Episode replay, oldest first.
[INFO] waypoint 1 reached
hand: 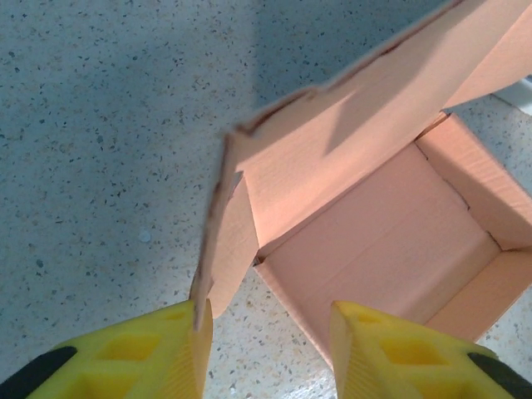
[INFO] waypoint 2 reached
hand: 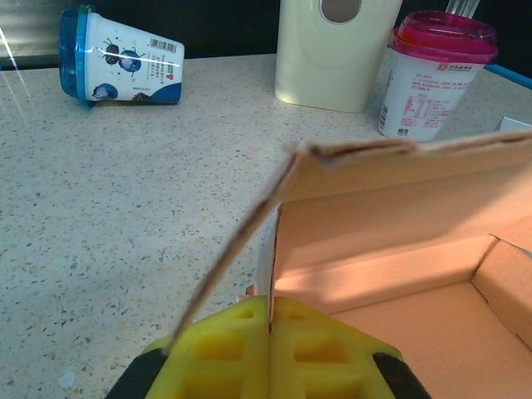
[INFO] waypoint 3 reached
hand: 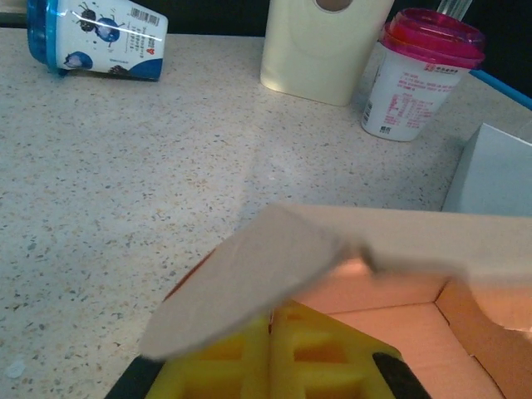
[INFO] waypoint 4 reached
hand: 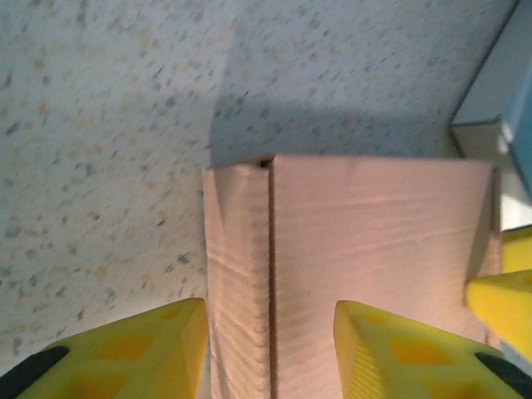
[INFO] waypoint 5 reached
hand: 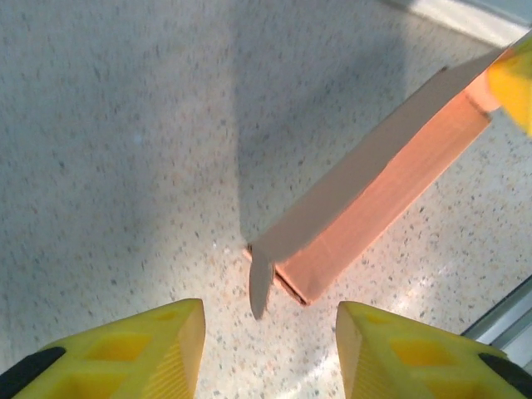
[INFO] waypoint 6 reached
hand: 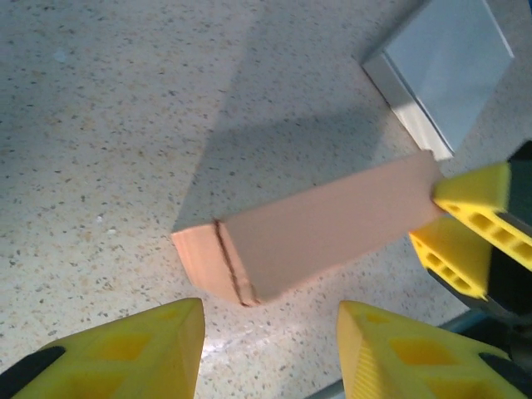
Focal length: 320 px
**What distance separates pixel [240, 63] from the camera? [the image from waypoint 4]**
approx. 13.3 centimeters

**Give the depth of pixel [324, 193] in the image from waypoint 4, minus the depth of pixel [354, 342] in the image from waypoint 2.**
4.1 centimeters

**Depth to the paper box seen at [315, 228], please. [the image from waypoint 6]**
approx. 15.2 centimeters

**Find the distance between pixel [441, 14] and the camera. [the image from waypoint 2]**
approx. 31.6 centimeters

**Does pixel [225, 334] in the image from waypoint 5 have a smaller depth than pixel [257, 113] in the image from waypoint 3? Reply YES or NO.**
YES

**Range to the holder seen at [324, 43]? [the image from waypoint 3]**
approx. 34.1 centimeters

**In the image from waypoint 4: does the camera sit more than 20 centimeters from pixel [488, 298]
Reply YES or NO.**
NO

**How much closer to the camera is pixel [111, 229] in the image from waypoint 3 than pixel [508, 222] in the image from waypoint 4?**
3.4 centimeters

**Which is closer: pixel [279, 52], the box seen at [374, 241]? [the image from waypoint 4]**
the box seen at [374, 241]

